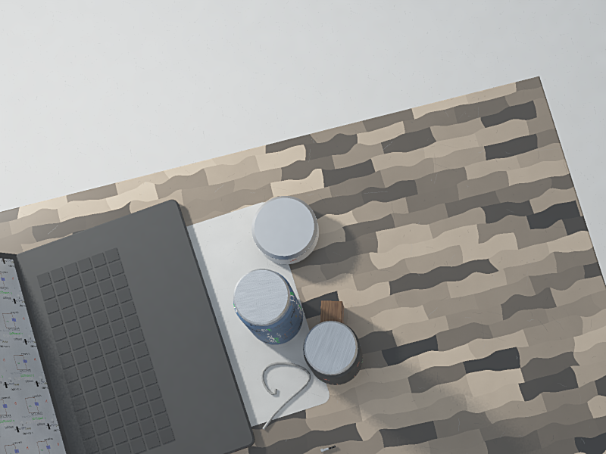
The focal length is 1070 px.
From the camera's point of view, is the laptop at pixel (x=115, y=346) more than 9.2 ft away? no
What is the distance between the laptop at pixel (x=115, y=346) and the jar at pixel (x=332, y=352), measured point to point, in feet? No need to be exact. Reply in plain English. Straight line: 1 ft.
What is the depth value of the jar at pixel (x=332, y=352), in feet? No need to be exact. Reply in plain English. 4 ft or so.
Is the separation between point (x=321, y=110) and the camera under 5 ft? no
